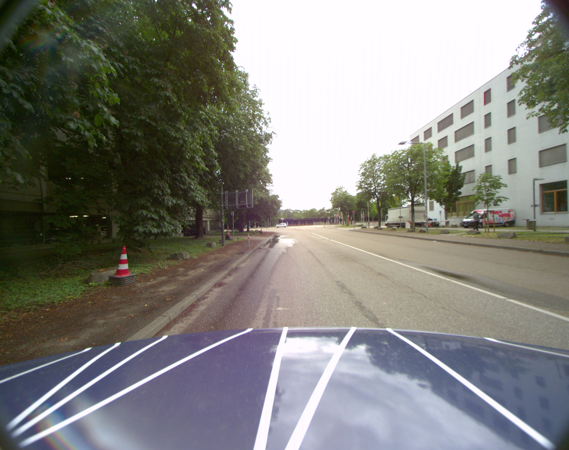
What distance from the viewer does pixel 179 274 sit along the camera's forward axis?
22.0 feet

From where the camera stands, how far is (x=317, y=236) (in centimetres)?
2390

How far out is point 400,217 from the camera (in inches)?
1230

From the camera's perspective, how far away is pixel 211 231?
1173 inches

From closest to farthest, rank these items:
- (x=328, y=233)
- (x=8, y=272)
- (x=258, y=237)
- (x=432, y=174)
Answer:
(x=8, y=272)
(x=432, y=174)
(x=258, y=237)
(x=328, y=233)

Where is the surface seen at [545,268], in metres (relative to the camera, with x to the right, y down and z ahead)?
(8.12, 1.37, 6.18)

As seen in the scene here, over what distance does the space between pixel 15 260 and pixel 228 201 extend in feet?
31.9

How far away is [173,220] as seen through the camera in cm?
806

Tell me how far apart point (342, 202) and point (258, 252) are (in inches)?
1439

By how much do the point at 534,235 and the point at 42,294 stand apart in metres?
23.0

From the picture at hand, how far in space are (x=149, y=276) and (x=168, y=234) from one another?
1498mm

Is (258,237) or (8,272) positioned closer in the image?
(8,272)

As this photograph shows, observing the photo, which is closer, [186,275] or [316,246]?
[186,275]

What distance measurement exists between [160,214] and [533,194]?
37815mm

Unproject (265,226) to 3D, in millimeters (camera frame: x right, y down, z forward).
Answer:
(-6311, 420, 68211)

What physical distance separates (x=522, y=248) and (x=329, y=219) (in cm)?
6286

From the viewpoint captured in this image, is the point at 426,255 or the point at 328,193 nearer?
the point at 426,255

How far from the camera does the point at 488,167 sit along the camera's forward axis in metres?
29.0

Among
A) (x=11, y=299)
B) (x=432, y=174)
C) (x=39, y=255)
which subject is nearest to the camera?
(x=11, y=299)

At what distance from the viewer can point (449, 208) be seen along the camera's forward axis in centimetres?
3171

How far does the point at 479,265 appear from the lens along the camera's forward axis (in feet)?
22.9

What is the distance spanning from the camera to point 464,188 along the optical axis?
1289 inches

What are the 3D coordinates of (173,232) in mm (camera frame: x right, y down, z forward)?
(-4097, 280, 7442)
